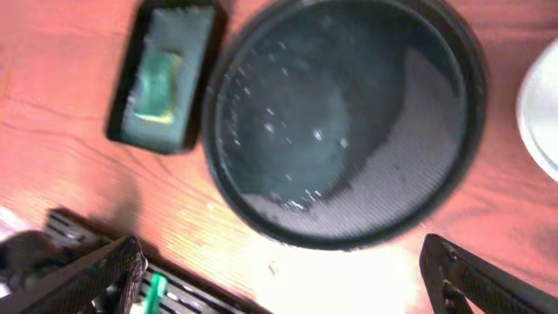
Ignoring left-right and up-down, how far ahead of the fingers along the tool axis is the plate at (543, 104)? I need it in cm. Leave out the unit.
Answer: 20.1
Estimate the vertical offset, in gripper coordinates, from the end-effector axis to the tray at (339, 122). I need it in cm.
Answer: down: 4.0
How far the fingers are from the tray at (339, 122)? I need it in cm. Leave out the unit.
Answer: 28.8
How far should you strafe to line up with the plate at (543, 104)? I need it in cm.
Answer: right: 26.0
